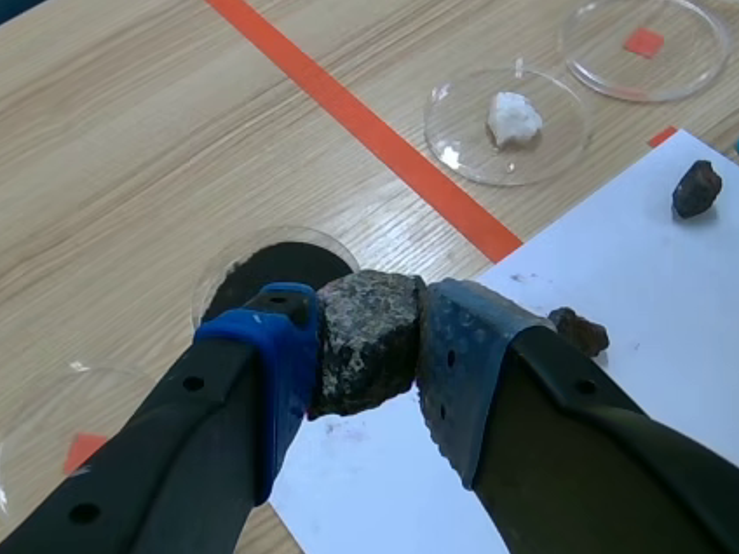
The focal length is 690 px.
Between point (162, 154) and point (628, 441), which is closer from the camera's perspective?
point (628, 441)

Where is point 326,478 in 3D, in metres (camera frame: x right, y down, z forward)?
(-0.019, 0.089, 0.298)

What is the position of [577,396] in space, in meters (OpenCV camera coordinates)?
(0.030, 0.017, 0.101)

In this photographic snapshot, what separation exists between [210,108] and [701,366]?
0.309 meters

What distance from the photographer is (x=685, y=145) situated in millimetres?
388

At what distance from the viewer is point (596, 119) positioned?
40.4 centimetres

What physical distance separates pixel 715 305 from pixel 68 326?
12.61 inches

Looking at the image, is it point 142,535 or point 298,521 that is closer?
point 142,535

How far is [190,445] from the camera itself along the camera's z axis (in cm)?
8.7

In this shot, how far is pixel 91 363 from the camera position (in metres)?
0.335

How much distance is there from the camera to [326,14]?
1.541ft

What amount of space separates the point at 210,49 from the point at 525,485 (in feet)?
1.366

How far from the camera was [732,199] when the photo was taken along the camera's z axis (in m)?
0.367

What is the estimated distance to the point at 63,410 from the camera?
0.322 meters

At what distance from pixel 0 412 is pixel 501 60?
13.73 inches

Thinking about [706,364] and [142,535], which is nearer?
[142,535]

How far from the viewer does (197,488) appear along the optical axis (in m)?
0.091

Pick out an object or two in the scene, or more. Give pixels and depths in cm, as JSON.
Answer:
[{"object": "grey stone", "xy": [370, 340], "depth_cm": 14.1}]
